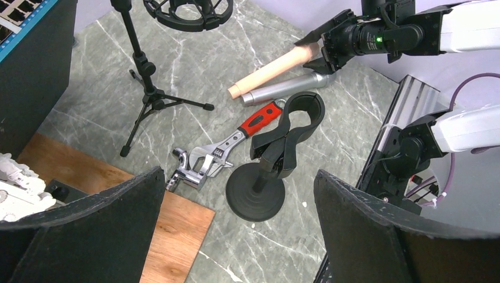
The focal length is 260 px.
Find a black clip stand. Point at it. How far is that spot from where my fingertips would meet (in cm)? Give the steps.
Where the fingertips would meet: at (238, 173), depth ~ 14.9 cm
Black clip stand: at (254, 186), depth ~ 45.1 cm
Forward = object depth - fingertip depth = 45.1 - 14.9 = 30.2 cm
Right of the fingertips ~ 1.5 cm
Down from the fingertips ~ 5.8 cm
Total distance = sqrt(forward**2 + right**2 + down**2) = sqrt(30.2**2 + 1.5**2 + 5.8**2) = 30.8 cm
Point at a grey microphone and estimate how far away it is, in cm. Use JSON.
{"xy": [311, 81], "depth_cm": 58.8}
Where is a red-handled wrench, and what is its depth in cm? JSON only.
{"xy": [219, 150], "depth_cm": 49.2}
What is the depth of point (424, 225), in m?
0.071
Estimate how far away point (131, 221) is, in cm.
10.6
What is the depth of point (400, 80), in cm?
69.9
